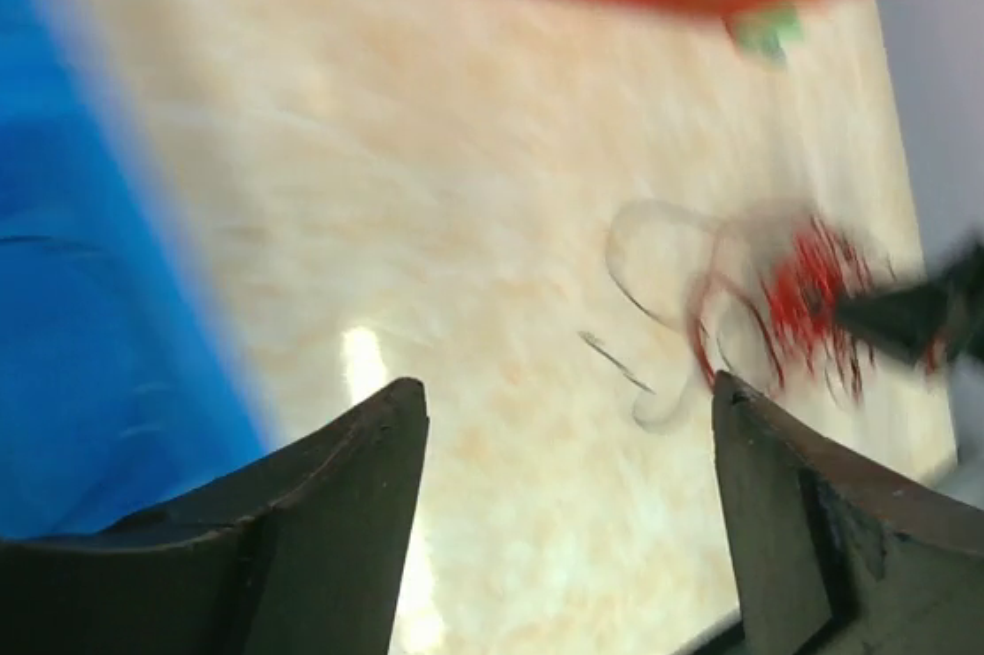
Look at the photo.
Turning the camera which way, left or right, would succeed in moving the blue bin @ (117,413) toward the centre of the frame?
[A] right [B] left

B

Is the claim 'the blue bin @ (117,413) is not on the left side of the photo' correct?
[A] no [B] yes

A

